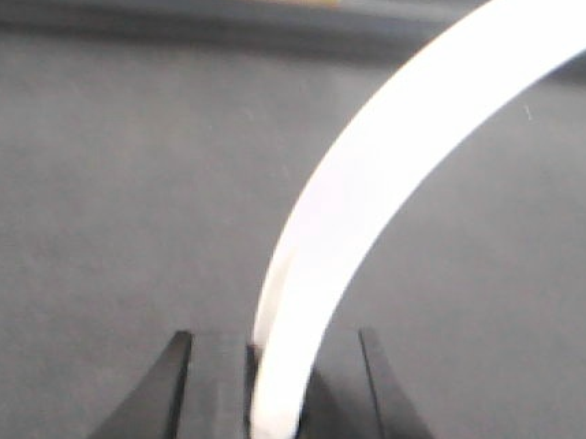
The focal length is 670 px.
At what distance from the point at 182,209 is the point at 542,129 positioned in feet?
1.69

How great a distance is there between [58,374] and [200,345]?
37.3cm

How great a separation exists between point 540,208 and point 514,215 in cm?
4.0

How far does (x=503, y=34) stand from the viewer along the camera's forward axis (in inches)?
3.62

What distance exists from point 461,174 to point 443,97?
2.253 ft

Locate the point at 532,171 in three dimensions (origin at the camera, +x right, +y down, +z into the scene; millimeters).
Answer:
(276, -56, 795)

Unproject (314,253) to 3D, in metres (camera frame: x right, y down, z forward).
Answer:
(0.003, 0.005, 0.101)

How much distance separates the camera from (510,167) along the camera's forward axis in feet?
2.60

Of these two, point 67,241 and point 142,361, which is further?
point 67,241

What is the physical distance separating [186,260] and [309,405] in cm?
46.8

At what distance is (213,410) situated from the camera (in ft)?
0.33

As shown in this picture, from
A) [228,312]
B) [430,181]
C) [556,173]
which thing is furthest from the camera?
[556,173]

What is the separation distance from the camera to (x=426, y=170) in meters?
0.10

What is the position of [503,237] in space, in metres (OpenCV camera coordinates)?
(0.207, 0.017, 0.680)

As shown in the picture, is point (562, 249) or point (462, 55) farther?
point (562, 249)

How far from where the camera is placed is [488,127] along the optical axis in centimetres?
85.8

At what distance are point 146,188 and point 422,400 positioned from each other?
30.7 centimetres

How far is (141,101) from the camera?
2.441ft

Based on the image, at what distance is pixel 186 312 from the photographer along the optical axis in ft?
1.69

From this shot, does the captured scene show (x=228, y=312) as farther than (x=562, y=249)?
No

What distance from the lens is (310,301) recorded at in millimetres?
102

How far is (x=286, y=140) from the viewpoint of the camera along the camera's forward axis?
744 mm

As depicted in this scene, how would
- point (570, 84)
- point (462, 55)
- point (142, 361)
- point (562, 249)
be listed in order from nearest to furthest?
point (462, 55), point (142, 361), point (562, 249), point (570, 84)
